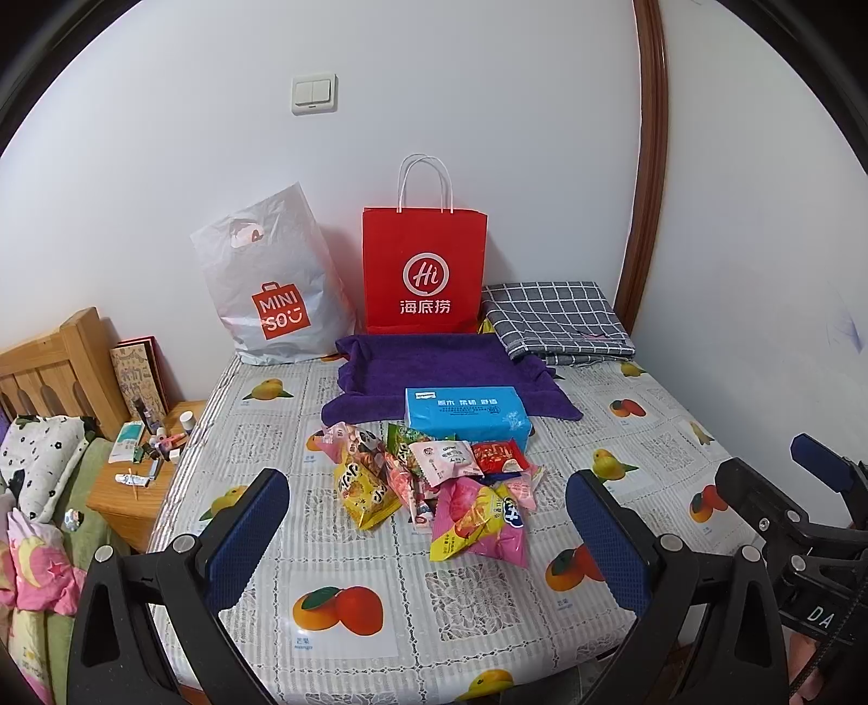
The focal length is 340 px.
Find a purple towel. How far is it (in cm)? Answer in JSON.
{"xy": [384, 365], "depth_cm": 60.2}
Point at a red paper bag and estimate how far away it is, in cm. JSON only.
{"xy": [423, 258], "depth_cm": 57.2}
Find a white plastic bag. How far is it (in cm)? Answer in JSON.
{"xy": [275, 287], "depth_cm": 51.1}
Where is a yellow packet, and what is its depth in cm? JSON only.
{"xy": [369, 500], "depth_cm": 32.7}
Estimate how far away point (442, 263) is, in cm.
58.3
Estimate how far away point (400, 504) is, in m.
0.350
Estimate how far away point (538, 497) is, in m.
0.365
